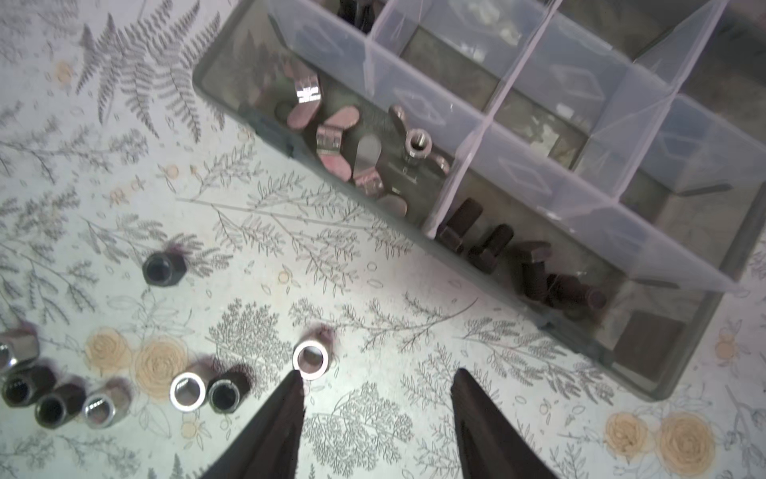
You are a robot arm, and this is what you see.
jaws left of the box at [497, 98]? Yes or no?
=> Yes.
which direction does the nuts at [310, 358] need to be dragged to reach the box at [497, 98], right or left?
=> right
Quick one: in the image, is the box at [497, 98] down or up from the nuts at [310, 358]?
=> up
Does moving the gripper forward 1.6 inches result in the fingertips stopping short of the nuts at [310, 358]? Yes or no?
=> Yes.
Does the gripper undershoot the box at [497, 98] with its fingertips when it advances 3 inches in its pointing direction? Yes or no?
=> Yes.
